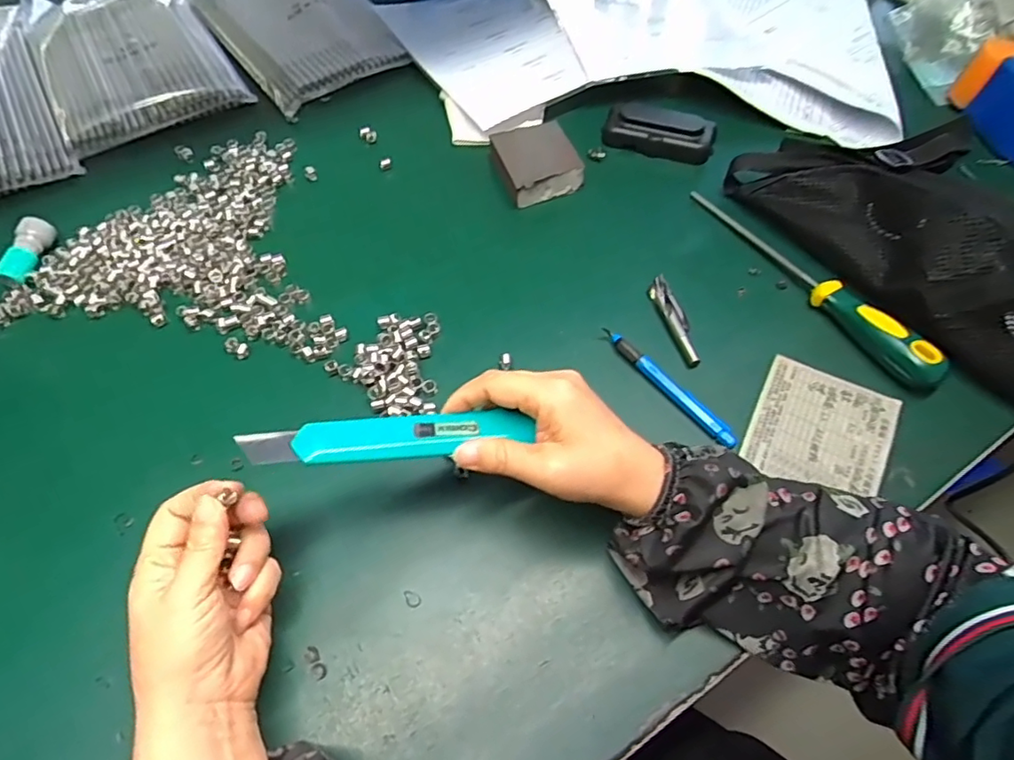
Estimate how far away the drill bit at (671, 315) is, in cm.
43.3
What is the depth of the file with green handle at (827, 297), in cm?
43.5
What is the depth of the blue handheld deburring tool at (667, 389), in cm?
40.1
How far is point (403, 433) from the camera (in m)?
0.294
